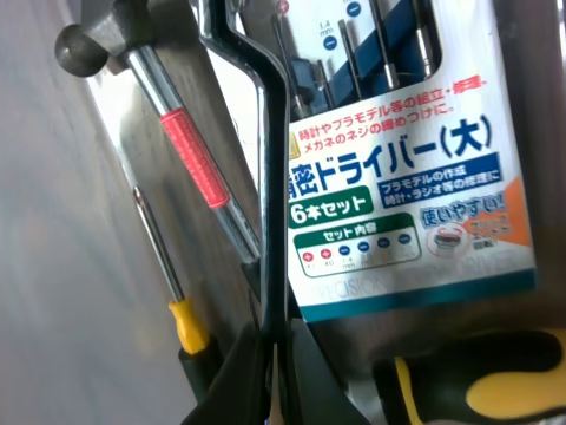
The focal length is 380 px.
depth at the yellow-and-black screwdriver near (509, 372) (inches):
5.1
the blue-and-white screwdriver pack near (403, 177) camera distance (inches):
4.6
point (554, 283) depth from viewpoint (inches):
5.7
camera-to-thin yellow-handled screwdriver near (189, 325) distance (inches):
6.7
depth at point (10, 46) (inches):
6.0
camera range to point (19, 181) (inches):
6.9
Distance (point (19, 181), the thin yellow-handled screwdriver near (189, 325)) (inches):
4.1
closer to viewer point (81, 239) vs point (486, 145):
point (486, 145)
